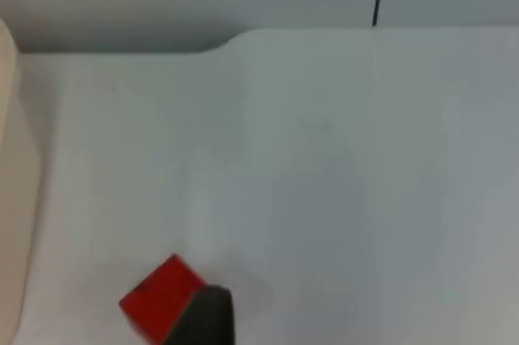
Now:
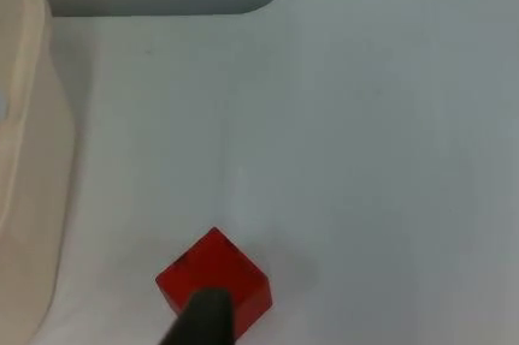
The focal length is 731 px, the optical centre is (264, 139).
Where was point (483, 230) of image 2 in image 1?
[417, 253]
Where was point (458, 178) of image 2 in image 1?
[395, 206]
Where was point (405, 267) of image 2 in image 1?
[346, 288]
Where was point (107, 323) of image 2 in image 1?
out of view
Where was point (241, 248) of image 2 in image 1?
[197, 272]
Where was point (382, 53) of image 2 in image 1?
[328, 90]
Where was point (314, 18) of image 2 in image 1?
[267, 57]
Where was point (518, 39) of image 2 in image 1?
[450, 77]
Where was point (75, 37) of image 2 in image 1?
[42, 74]
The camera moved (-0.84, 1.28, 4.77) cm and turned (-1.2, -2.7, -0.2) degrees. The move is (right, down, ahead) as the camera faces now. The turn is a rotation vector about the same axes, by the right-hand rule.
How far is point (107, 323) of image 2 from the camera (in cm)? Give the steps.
Match in image 1: out of view, so can't triangulate
Depth by eye ≈ 48.2 cm
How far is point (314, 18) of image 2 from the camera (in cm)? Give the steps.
Match in image 1: (267, 57)
Lens distortion: small
Without the rotation = (267, 57) rotated by (1.2, 2.7, 0.2) degrees = (302, 41)
Shift in y = 41 - 18 = 23 px
Pixels from centre = 41 - 139 = -98 px
Depth = (focal length * move down - pixels from centre * move ahead) / shift = (731 * 1.28 - (-98) * 4.77) / 23 = (935.68 - (-467.46)) / 23 = 1403.14 / 23 = 61.0 cm
